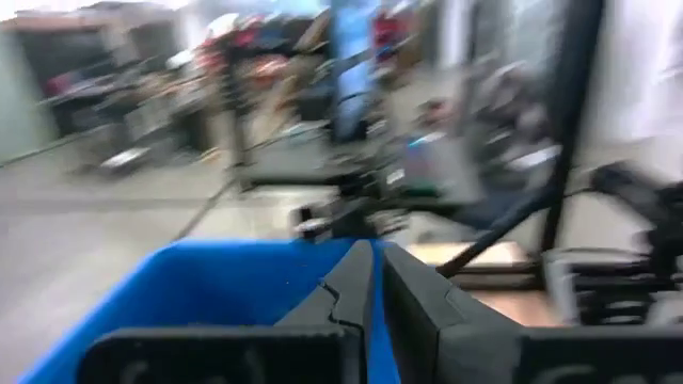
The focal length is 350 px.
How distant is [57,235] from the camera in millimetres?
2715

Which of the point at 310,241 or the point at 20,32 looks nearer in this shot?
the point at 310,241

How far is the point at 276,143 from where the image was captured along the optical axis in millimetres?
1273

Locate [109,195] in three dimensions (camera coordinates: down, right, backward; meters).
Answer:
(0.005, -2.282, -3.325)

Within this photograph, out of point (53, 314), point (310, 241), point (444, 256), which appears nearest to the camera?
point (310, 241)

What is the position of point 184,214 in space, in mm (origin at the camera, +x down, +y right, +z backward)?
(166, -1347, -2890)

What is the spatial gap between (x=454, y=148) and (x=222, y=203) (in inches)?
89.50

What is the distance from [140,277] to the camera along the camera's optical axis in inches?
21.10

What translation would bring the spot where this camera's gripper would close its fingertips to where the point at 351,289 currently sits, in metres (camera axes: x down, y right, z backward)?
(0.001, -0.009, 0.038)

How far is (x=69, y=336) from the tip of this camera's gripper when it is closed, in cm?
49.9

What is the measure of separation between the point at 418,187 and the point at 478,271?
277 millimetres

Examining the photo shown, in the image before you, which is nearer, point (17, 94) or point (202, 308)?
point (202, 308)

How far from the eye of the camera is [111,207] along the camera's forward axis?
308.3 cm

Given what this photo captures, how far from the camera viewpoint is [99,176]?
3813 mm

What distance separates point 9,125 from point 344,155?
5.25 metres

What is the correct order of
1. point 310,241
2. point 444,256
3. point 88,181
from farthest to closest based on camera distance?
point 88,181
point 444,256
point 310,241

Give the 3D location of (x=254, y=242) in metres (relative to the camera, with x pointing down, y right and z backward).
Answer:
(0.080, -0.152, -0.585)

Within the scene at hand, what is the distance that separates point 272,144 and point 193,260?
72.3 cm

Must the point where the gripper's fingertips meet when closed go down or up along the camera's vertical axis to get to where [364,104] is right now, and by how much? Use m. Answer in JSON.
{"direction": "up", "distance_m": 0.332}

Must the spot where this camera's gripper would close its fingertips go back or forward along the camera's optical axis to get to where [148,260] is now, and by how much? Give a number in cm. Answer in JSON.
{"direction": "forward", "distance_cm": 44.8}

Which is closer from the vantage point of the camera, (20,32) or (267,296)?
(267,296)

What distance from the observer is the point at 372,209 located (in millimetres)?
552

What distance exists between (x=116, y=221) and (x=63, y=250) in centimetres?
42.2

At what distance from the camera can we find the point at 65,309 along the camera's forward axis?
195.2 centimetres

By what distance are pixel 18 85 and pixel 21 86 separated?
0.03 metres

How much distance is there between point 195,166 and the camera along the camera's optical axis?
3.86m

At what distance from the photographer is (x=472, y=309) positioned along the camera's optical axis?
64mm
